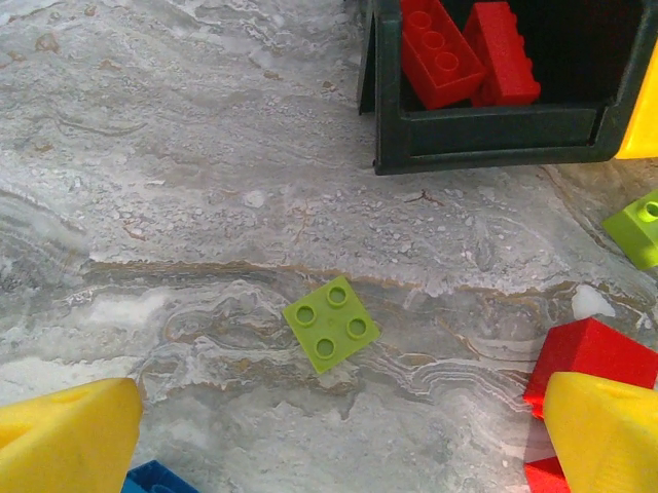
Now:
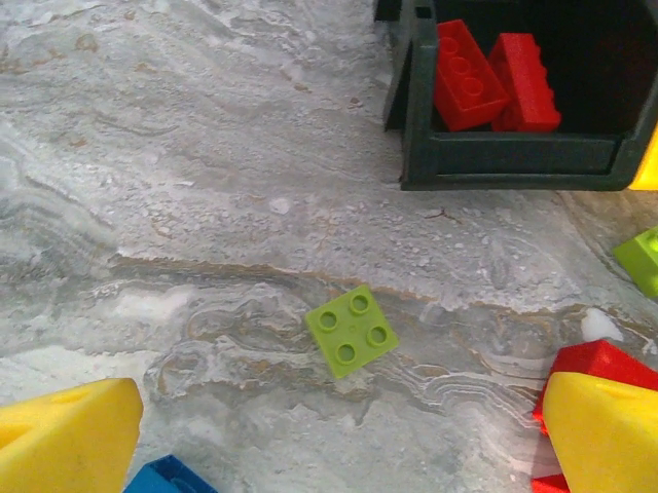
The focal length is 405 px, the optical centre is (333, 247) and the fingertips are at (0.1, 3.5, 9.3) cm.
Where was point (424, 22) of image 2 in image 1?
out of view
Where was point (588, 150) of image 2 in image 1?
[570, 120]
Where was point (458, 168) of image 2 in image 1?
[433, 148]
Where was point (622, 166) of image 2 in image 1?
[607, 135]
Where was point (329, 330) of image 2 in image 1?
[307, 325]
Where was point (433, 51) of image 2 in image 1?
[397, 26]
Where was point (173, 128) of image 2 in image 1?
[141, 126]
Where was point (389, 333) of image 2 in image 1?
[368, 324]
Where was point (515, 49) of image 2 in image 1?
[490, 19]
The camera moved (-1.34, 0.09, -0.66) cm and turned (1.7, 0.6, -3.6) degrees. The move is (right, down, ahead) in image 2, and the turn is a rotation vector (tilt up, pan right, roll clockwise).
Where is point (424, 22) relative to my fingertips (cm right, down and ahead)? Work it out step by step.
Same point in image 1: out of view, so can't triangulate
Depth ≈ 16.9 cm
Right of the camera = (x - centre x) × depth / focal length = (424 - 333) × 16.9 / 405 = 3.8 cm
Down from the camera = (y - centre y) × depth / focal length = (22 - 247) × 16.9 / 405 = -9.4 cm
From the fingertips = (right, down, depth) - fingertips = (3.8, -9.4, 16.9) - (0.1, 3.5, 9.3) = (3.7, -12.9, 7.6) cm
Is that point where the fingertips would close? no
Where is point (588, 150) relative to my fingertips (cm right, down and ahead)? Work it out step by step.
Same point in image 1: (570, 120)
Lens distortion: small
With the camera's turn undone = (570, 120) rotated by (-1.7, -0.6, 3.6) degrees = (569, 149)
Parallax in x = 569 - 588 = -19 px
Pixels from centre = 569 - 333 = 236 px
Depth = (focal length × move right - pixels from centre × move ahead) / parallax = (405 × (-1.34) - 236 × (-0.66)) / (-19) = (-542.7 - (-155.76)) / (-19) = -386.94 / (-19) = 20.4 cm
Right of the camera ≈ 13.0 cm
Down from the camera ≈ -4.9 cm
From the fingertips = (right, down, depth) - fingertips = (13.0, -4.9, 20.4) - (0.1, 3.5, 9.3) = (12.9, -8.4, 11.1) cm
Is that point where the fingertips would close? no
